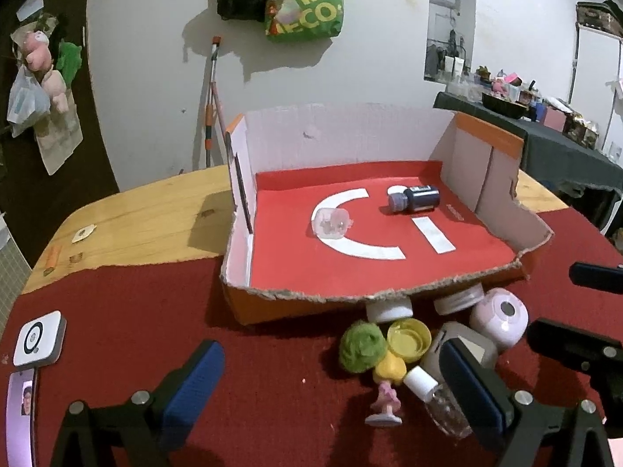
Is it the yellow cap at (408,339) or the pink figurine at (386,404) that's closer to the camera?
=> the pink figurine
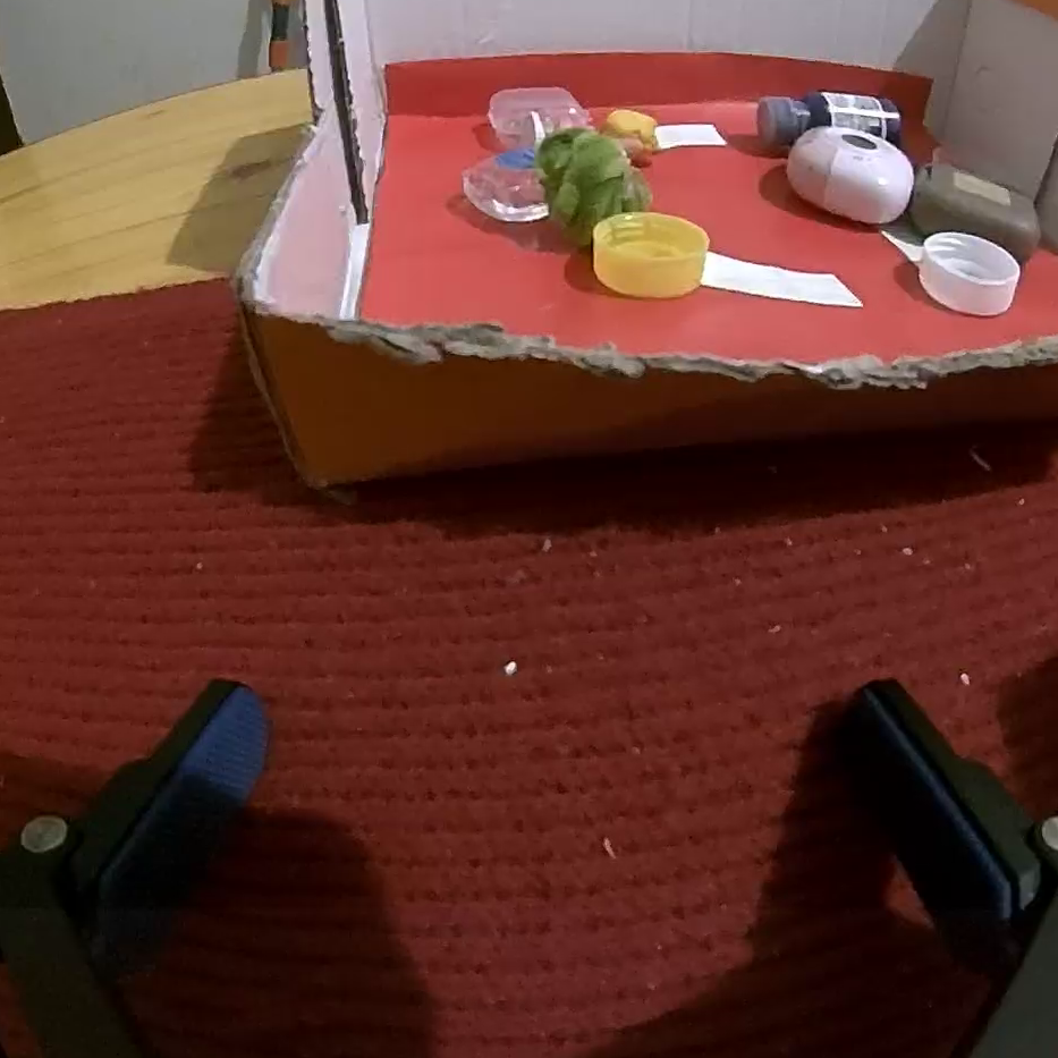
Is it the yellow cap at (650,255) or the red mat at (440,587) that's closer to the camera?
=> the red mat
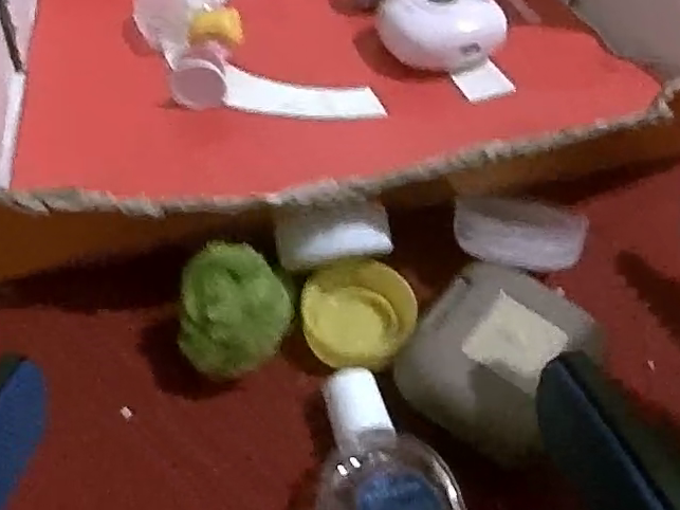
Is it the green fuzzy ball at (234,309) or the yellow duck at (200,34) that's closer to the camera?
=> the green fuzzy ball
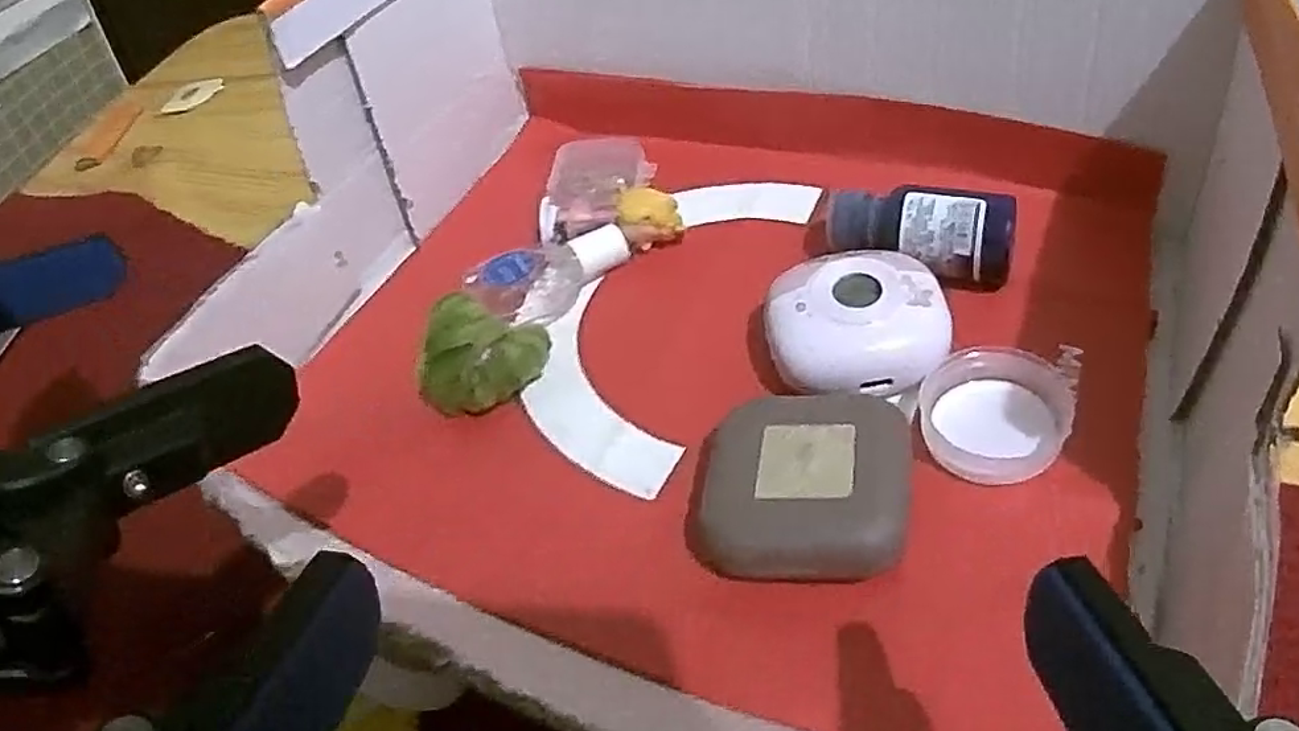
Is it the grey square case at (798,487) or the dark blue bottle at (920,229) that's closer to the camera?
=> the grey square case
